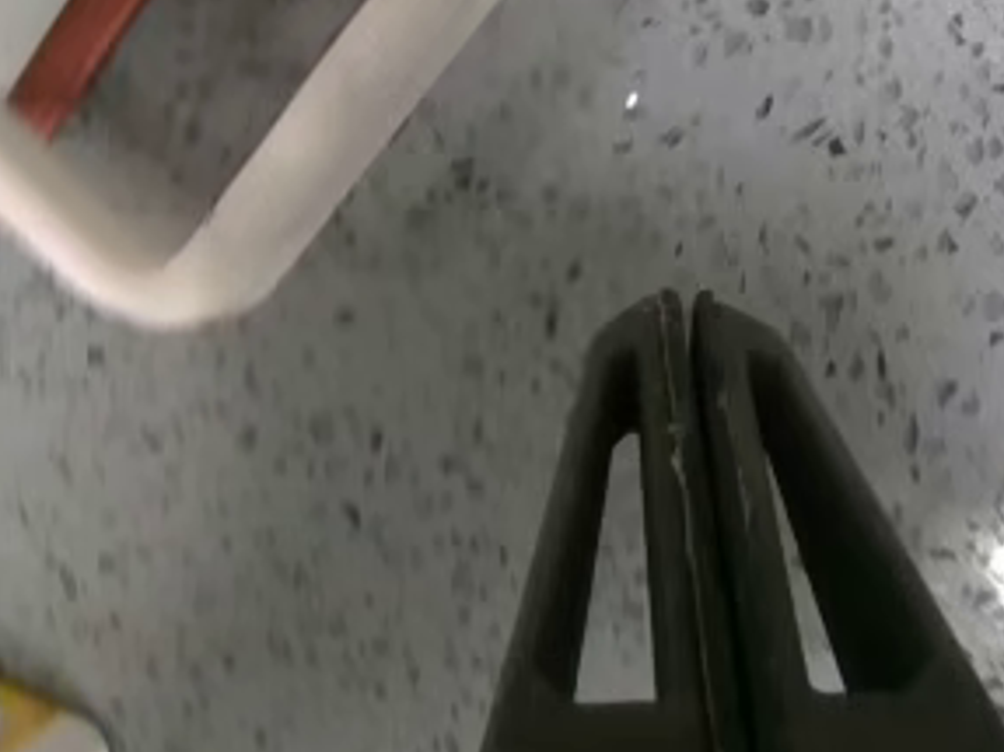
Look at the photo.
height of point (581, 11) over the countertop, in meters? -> Its height is 0.000 m.
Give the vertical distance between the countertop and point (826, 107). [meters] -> Its height is 0.000 m.
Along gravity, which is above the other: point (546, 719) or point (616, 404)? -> It's point (546, 719).
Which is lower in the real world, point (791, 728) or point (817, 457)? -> It's point (817, 457).
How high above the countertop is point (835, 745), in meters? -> It's 0.103 m up.
